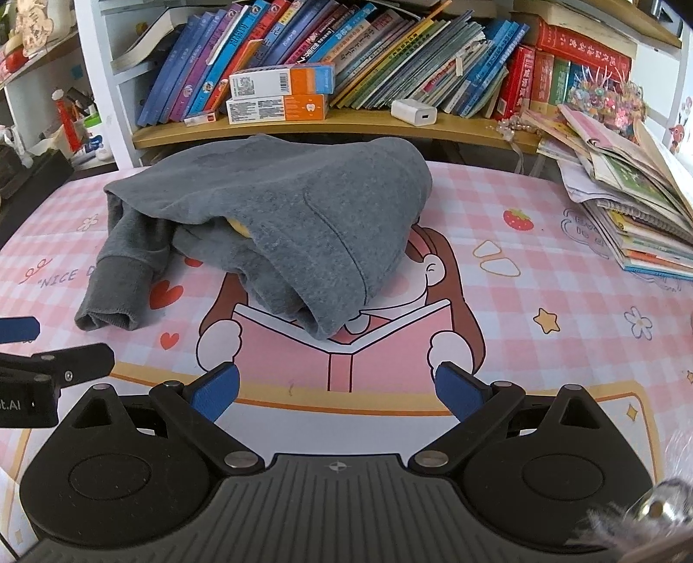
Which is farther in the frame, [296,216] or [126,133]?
[126,133]

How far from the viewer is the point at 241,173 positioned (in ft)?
0.915

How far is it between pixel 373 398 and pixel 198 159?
0.300 meters

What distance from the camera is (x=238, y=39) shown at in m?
0.366

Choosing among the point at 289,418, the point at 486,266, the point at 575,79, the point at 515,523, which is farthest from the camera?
the point at 575,79

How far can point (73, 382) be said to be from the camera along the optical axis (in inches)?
4.39

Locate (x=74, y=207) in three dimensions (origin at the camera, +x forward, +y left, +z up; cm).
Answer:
(38.8, 42.0, 13.3)

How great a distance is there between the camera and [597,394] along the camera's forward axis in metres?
0.174

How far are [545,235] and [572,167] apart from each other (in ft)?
0.353

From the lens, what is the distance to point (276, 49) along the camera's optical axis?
38.2 cm

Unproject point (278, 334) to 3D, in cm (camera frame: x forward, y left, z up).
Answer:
(22.4, 4.0, -3.2)

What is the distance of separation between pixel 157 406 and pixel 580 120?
19.67 inches

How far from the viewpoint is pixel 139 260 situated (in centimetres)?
23.4

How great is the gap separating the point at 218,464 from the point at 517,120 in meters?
0.526

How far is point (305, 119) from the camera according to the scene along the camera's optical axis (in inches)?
16.25

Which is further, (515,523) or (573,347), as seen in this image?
(573,347)

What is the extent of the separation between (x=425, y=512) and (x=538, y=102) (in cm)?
63.0

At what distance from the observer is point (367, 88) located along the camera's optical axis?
41.5cm

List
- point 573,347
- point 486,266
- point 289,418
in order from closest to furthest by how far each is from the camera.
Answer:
1. point 289,418
2. point 573,347
3. point 486,266

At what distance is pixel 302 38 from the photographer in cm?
36.6

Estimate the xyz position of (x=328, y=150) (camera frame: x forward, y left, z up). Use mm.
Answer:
(280, 6, 128)

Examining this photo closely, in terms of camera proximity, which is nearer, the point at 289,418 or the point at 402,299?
the point at 289,418

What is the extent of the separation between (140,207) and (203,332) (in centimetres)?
13.4
